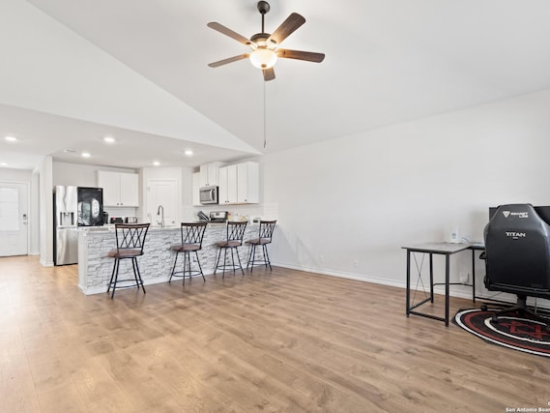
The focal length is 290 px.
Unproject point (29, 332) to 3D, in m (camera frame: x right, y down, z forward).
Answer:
(-2.41, 1.23, 2.93)

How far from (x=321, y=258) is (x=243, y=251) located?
1.63 m

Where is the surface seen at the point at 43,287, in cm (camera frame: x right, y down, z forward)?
(-366, 128, 471)

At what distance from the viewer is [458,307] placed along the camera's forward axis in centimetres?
350

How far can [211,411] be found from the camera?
67.5 inches

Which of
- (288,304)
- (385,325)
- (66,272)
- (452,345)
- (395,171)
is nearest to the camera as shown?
(452,345)

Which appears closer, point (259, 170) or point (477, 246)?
point (477, 246)

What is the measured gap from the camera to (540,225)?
104 inches

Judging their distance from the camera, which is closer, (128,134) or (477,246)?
(477,246)

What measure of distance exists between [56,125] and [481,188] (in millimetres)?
5853

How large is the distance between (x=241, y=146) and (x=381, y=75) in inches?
127

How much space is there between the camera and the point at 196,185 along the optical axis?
8041 millimetres

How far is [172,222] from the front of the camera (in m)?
8.03

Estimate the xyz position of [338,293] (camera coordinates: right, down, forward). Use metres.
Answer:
(0.90, 1.23, 4.16)

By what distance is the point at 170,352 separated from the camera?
2.45 m

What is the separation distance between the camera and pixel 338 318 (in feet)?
10.4

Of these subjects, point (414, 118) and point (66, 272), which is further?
point (66, 272)

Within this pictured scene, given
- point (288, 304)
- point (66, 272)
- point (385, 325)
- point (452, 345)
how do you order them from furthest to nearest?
1. point (66, 272)
2. point (288, 304)
3. point (385, 325)
4. point (452, 345)

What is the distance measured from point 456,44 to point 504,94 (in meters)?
1.15

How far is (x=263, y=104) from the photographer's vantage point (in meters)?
4.68

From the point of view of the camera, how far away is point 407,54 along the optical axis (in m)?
3.17

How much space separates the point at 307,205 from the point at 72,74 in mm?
4141

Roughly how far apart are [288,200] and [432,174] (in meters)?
2.82
